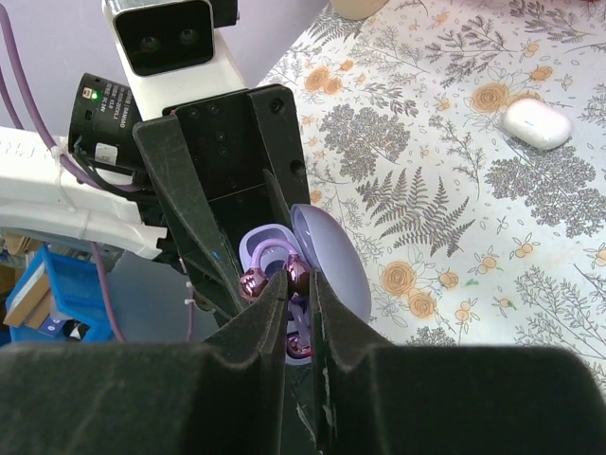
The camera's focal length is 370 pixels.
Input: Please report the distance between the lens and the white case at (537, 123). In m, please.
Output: about 0.373 m
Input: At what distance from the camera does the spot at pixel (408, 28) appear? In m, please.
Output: about 0.537 m
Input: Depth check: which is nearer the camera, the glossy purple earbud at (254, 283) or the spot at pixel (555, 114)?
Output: the glossy purple earbud at (254, 283)
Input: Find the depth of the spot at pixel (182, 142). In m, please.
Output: about 0.176 m
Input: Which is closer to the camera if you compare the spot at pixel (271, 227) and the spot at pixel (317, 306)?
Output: the spot at pixel (317, 306)
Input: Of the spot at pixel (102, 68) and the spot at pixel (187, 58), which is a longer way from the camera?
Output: the spot at pixel (102, 68)
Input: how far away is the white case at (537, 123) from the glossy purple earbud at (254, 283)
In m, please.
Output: about 0.367 m
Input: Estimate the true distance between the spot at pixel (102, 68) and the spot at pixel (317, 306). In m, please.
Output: about 0.671 m
